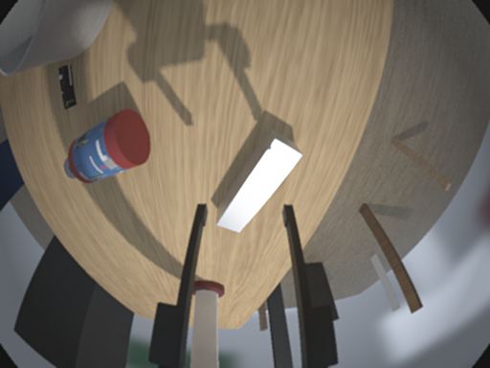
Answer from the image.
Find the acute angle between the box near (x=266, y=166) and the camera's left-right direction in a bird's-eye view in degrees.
60 degrees

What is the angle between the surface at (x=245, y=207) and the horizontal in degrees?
0 degrees

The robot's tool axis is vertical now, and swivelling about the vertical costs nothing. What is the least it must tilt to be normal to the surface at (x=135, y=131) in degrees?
90 degrees

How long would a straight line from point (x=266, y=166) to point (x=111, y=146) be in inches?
5.6 inches

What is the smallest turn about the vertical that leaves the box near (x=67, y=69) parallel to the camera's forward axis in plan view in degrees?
6 degrees

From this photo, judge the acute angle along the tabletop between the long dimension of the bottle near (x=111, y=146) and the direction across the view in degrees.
13 degrees

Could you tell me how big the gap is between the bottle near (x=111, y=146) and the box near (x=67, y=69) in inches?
1.5 inches

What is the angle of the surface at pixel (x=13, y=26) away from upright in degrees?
1 degree

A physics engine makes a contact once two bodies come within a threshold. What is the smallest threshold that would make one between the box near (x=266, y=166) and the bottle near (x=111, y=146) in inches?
3.9 inches

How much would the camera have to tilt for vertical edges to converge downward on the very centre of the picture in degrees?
36 degrees

